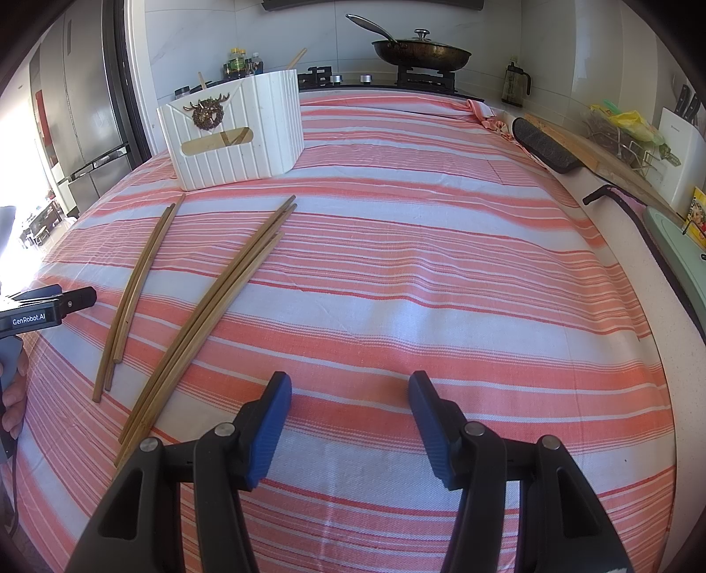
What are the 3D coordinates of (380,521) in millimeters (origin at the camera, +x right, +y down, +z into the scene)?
(12, 86, 82)

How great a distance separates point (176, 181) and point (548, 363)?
46.3 centimetres

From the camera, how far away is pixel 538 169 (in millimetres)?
300

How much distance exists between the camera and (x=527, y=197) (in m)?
0.226

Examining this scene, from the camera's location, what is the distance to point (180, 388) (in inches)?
4.71

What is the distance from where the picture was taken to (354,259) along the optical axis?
7.00 inches

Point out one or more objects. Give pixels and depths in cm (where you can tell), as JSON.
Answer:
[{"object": "red-and-white striped cloth", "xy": [441, 265], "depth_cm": 17.1}, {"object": "frying pan", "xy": [419, 51]}, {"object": "dark mat", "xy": [543, 146], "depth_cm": 28.3}]

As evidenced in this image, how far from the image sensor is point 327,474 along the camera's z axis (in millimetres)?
96

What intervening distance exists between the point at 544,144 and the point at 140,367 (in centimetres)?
53.6

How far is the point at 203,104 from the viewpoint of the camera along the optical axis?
0.194 m

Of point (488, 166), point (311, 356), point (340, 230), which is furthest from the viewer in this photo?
point (488, 166)

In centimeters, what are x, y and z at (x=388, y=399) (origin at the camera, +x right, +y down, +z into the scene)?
(1.8, 4.3, 11.8)

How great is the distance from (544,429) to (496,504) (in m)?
0.084

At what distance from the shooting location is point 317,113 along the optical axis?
1.602ft

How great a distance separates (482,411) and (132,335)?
0.216m

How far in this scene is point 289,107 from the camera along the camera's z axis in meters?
0.240

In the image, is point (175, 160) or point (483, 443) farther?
point (175, 160)

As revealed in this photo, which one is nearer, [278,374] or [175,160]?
[278,374]
